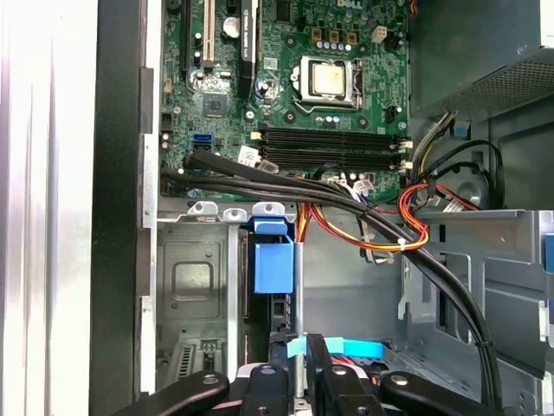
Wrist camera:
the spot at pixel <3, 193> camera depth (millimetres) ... 299
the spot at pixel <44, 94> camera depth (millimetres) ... 308
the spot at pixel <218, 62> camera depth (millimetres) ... 320
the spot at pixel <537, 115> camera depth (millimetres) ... 324
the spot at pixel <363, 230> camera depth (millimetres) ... 289
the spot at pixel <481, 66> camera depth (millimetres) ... 268
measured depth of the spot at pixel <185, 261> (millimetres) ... 324
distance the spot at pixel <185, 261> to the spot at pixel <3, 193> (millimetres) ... 169
